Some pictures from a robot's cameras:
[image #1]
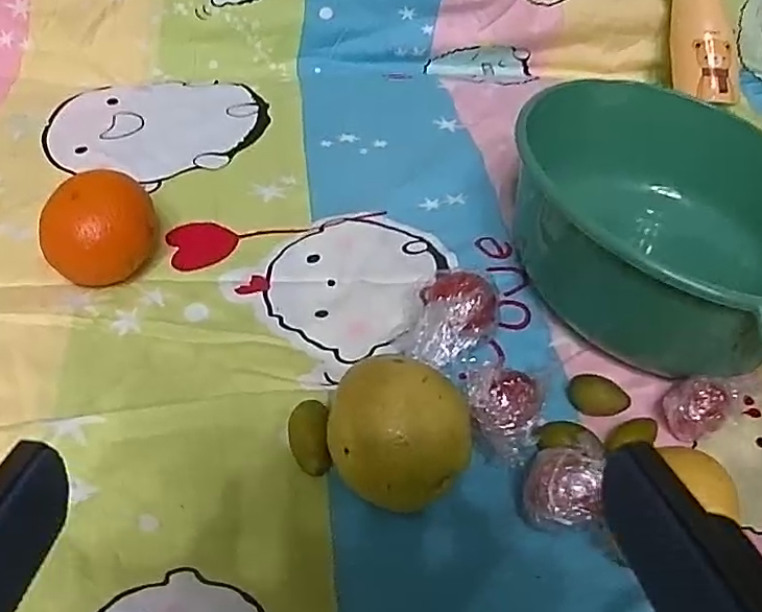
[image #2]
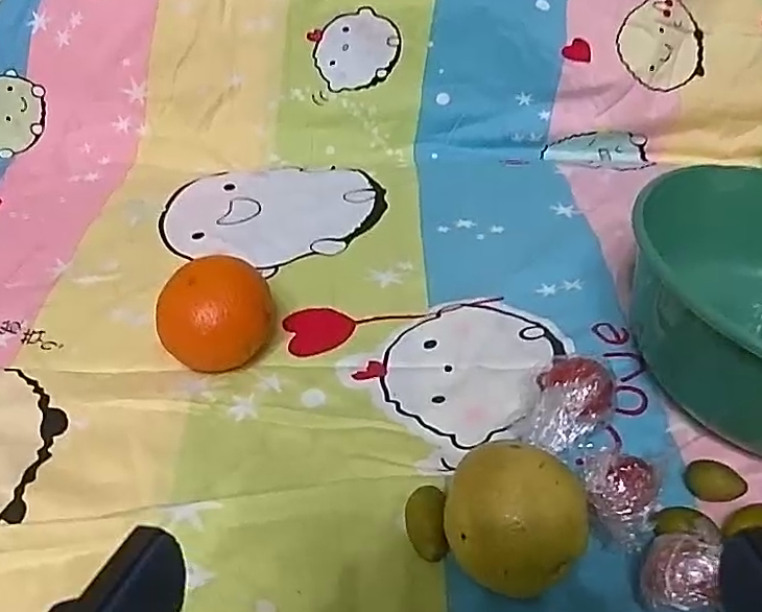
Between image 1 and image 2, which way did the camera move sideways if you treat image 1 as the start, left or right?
Left.

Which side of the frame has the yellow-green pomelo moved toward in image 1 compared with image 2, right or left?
Left.

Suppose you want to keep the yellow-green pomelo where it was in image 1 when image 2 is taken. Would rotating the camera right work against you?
No.

